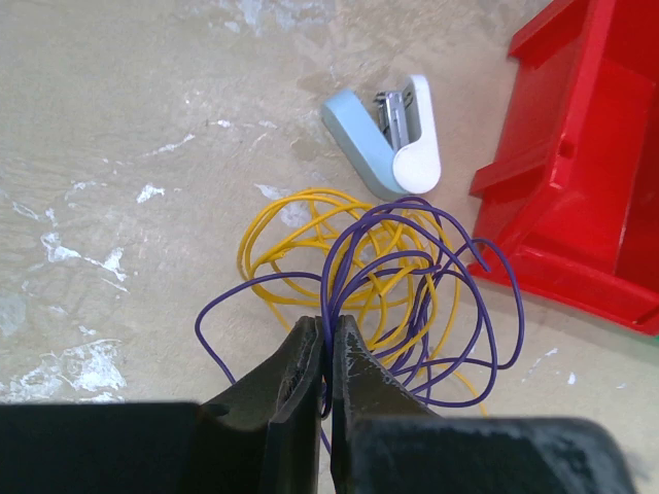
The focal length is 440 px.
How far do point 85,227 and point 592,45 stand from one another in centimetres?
24.6

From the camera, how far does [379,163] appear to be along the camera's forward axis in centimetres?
22.2

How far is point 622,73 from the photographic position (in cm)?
27.9

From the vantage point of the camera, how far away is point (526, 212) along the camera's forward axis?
0.624ft

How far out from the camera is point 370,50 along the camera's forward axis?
25.1 cm

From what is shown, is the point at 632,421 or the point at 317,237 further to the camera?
the point at 632,421

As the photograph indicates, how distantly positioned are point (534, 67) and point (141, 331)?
0.25 metres

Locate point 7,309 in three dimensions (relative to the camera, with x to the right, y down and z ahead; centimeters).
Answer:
(-14.8, 2.9, 21.0)

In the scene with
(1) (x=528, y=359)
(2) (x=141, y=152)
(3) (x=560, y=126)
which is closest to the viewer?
(3) (x=560, y=126)

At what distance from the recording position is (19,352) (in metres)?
0.21

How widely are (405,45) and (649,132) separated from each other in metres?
0.17

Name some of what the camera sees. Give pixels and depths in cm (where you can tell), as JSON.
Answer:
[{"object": "red bin", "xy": [539, 273], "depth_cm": 21.7}, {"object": "blue-white stapler", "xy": [386, 134], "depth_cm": 23.8}, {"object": "cables", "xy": [394, 278]}]

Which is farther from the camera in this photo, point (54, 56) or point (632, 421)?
point (632, 421)

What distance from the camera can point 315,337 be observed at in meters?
0.12

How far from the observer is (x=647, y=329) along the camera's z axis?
0.23 metres

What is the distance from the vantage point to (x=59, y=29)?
22.2cm

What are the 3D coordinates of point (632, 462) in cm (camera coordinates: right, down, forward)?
(19.1, 13.6, 26.4)

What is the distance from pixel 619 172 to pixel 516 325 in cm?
12.3
